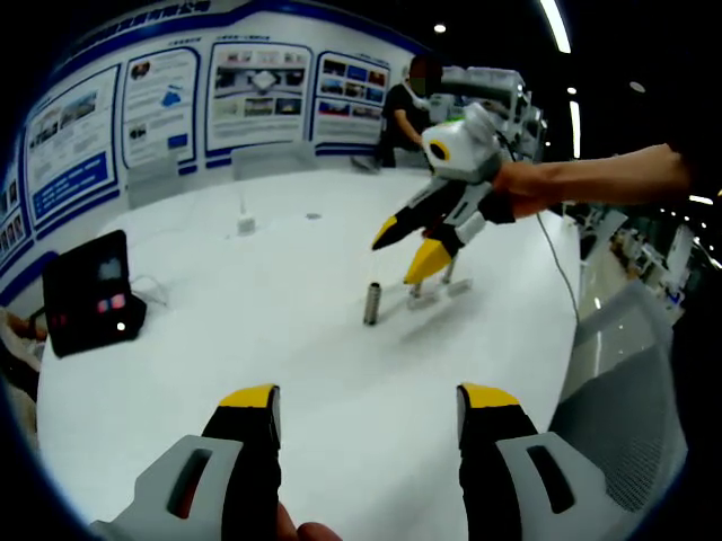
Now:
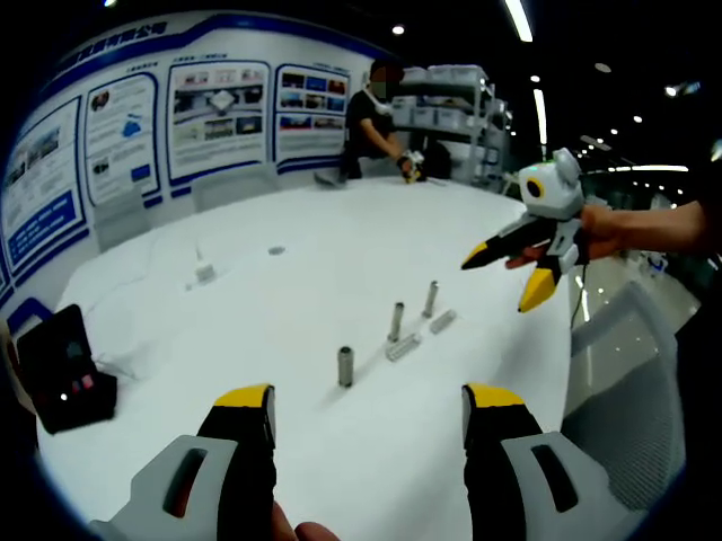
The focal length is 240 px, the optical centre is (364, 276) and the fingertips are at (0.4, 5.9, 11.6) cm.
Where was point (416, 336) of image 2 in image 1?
[435, 295]
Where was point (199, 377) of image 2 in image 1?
[231, 309]
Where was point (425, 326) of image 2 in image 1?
[444, 289]
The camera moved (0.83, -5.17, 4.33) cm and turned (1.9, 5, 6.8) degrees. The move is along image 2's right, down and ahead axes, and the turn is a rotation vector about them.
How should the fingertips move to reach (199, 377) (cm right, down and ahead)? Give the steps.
Match in image 1: (231, 309)
Lens distortion: too large to triangulate
Estimated depth: about 22.1 cm
Right of the camera: about -20.1 cm
Down from the camera: about 12.3 cm
Offset = (right, down, depth) - fingertips = (-20.1, 12.3, 22.1) - (0.4, 5.9, 11.6) = (-20.5, 6.4, 10.5) cm
Between the fingers? no
